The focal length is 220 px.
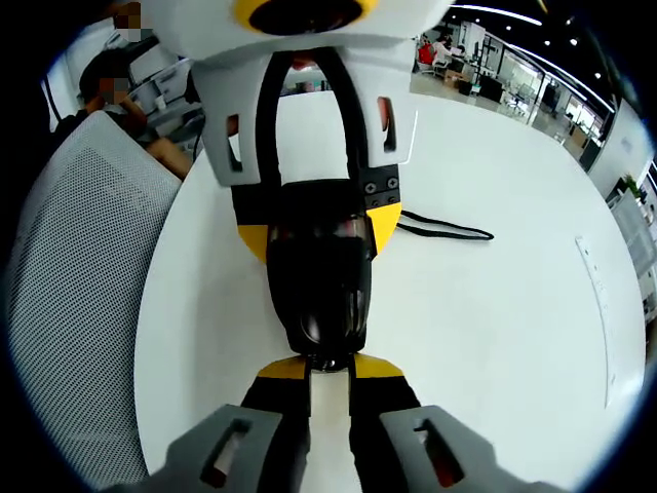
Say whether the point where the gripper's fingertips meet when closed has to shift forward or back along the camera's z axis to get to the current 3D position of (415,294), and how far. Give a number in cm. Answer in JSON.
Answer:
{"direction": "forward", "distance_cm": 2.4}

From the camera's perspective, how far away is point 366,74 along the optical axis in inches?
2.46

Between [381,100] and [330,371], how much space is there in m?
0.146

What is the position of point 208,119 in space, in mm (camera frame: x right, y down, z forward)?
(-53, -58, 69)

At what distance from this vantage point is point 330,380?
0.122 m

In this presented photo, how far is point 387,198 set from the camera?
4.34 inches

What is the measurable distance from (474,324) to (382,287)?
0.264ft

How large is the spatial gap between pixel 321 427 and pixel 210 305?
121 millimetres

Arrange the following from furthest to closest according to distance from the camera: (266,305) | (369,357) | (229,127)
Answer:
(266,305) → (369,357) → (229,127)

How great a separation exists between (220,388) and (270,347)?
0.169 ft

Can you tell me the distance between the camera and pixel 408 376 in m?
0.120

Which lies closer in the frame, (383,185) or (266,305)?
(383,185)

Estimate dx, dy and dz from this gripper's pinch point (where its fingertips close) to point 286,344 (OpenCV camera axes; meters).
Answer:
(-0.034, -0.001, 0.009)

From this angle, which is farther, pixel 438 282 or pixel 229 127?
pixel 438 282

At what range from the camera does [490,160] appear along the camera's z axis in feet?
0.799

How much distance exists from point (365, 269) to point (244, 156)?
73 millimetres

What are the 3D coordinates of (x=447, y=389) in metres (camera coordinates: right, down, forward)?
(0.078, 0.093, 0.111)

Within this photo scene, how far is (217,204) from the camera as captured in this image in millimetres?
206

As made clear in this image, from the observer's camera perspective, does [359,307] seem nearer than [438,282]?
Yes

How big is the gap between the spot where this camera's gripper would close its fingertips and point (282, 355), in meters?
0.038

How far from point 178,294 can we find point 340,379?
151mm

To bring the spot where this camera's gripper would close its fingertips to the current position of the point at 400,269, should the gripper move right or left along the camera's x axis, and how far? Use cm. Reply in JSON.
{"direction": "right", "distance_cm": 4.8}

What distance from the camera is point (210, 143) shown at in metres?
0.077

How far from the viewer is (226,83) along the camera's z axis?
0.191ft

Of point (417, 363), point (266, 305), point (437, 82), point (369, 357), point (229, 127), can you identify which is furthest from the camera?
point (437, 82)

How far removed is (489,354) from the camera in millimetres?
119

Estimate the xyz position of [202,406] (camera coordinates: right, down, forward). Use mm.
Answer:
(-94, 111, 108)
